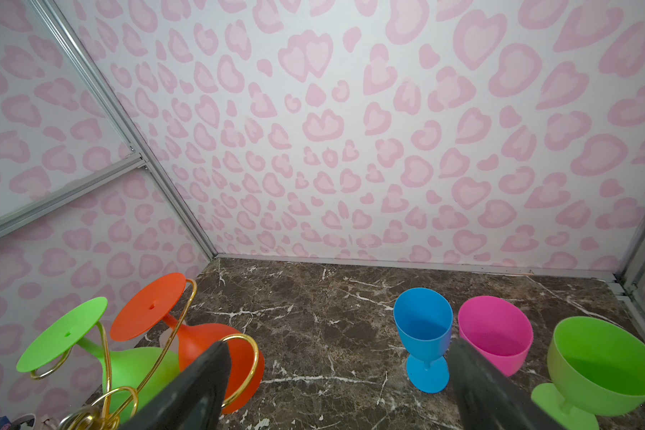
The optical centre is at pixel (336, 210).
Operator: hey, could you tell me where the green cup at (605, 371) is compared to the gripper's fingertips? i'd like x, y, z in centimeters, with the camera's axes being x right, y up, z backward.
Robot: (33.1, -12.7, -20.0)
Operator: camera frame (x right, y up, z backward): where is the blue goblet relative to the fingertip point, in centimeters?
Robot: (14.5, -10.4, -30.4)
